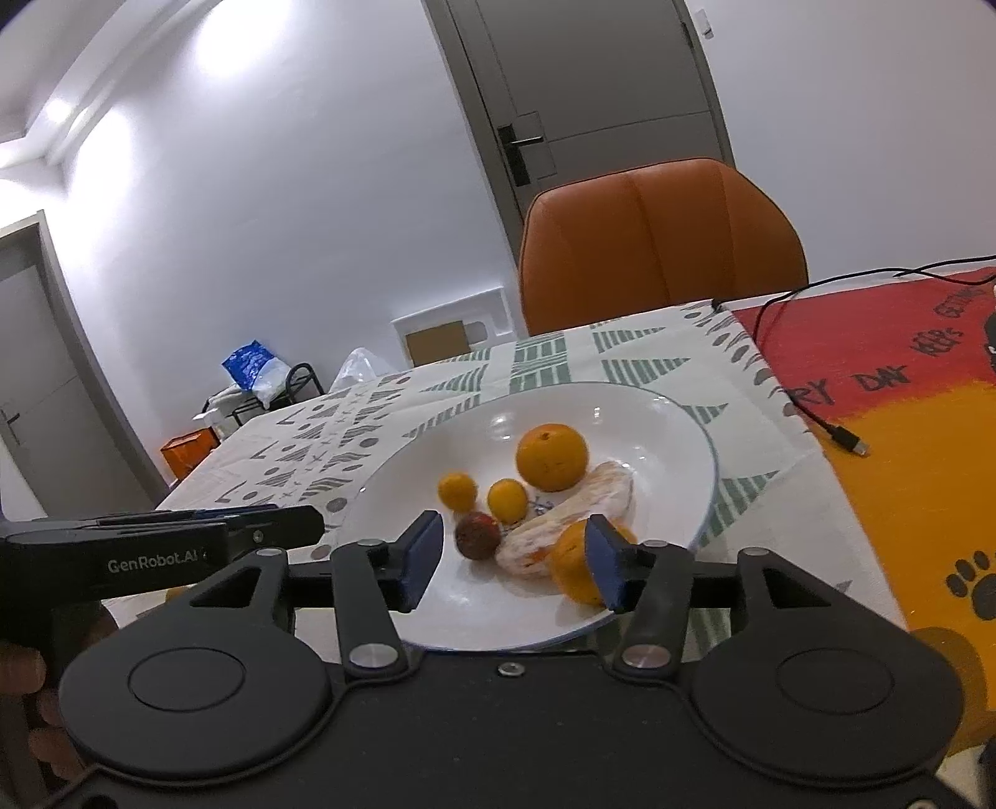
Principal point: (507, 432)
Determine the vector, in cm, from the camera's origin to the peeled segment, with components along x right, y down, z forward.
(4.9, 4.0, 23.2)
